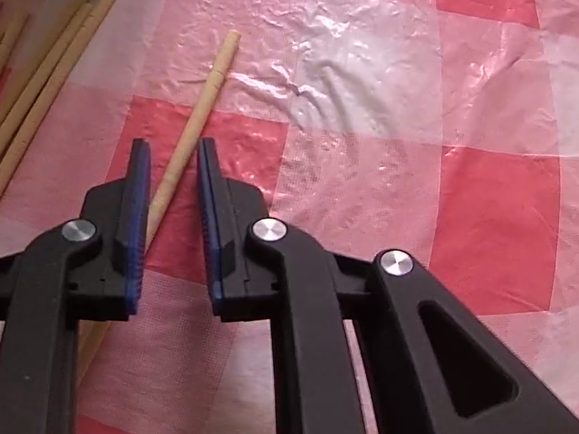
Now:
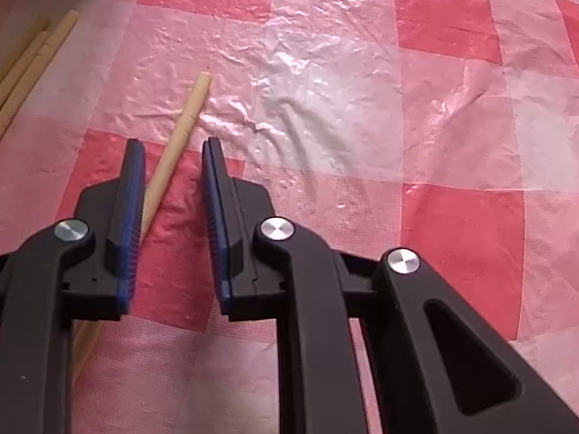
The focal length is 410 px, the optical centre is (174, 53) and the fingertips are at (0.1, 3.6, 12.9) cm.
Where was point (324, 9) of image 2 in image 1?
out of view
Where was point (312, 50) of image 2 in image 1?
[352, 13]
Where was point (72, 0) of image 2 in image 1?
out of view
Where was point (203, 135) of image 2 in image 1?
[245, 99]
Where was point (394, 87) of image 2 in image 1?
[433, 49]
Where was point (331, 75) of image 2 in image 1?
[371, 37]
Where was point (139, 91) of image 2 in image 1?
[183, 58]
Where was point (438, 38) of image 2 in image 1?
[475, 1]
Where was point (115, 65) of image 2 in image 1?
[157, 33]
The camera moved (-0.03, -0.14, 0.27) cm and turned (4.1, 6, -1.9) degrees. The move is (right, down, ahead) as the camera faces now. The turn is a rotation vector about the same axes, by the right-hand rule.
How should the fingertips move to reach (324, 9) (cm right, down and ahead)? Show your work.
Same point in image 1: out of view, so can't triangulate
Estimated depth ≈ 16.1 cm
Right of the camera ≈ 6.2 cm
Down from the camera ≈ -1.8 cm
From the fingertips = (right, down, depth) - fingertips = (6.2, -1.8, 16.1) - (0.1, 3.6, 12.9) = (6.1, -5.4, 3.2) cm
Between the fingers? no
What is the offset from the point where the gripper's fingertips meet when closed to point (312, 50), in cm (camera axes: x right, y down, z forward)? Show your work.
Same point in image 1: (352, 13)
Lens distortion: too large to triangulate
Estimated depth ≈ 15.1 cm
Right of the camera ≈ 5.3 cm
Down from the camera ≈ -0.1 cm
From the fingertips = (right, down, depth) - fingertips = (5.3, -0.1, 15.1) - (0.1, 3.6, 12.9) = (5.2, -3.7, 2.2) cm
Between the fingers? no
